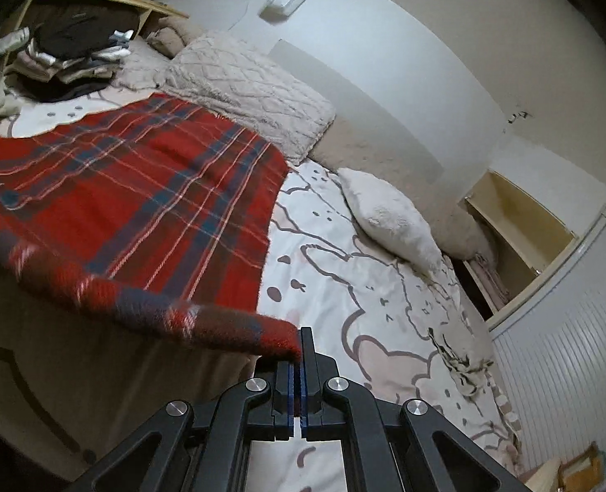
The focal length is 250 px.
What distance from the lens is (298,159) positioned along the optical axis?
90.6 cm

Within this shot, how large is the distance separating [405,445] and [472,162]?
1.695 m

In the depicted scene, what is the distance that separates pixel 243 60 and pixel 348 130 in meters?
0.563

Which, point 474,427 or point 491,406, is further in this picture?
point 491,406

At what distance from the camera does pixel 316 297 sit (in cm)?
38.4

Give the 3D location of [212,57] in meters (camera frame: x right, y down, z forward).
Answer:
(-0.345, -0.760, 0.764)

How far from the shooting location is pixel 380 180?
32.91 inches

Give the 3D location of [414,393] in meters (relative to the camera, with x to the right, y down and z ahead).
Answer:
(0.189, 0.241, 0.343)

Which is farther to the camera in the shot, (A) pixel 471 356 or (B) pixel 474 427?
(A) pixel 471 356

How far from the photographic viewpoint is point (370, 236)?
723 mm

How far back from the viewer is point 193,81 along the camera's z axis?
75.1cm

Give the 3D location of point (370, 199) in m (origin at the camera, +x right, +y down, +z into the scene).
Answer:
(0.193, -0.135, 0.707)

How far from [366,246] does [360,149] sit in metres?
0.602

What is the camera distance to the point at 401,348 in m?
0.421

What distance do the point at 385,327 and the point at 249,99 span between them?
873 millimetres

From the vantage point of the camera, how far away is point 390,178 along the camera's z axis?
1116mm

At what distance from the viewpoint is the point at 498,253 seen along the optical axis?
123.3 cm

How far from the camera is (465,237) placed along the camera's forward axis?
3.789 feet

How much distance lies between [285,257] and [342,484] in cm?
33.6

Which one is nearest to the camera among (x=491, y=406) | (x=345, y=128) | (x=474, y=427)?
(x=474, y=427)

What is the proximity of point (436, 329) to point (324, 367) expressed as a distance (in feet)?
2.055

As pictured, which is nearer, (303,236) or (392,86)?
(303,236)

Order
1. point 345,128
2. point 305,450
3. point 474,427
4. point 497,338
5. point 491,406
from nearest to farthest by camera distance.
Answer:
point 305,450, point 474,427, point 491,406, point 497,338, point 345,128
